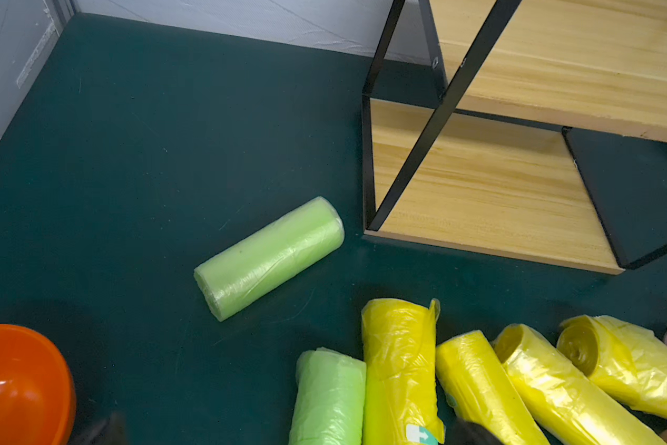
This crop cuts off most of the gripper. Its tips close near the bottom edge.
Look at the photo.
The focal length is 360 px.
Is the target, the light green roll at 268,257, left or right of where the fingers are?
a. left
b. right
a
Forward distance along the approach axis, fingertips to the light green roll at 268,257?
a. 39.0 centimeters
b. 20.4 centimeters
b
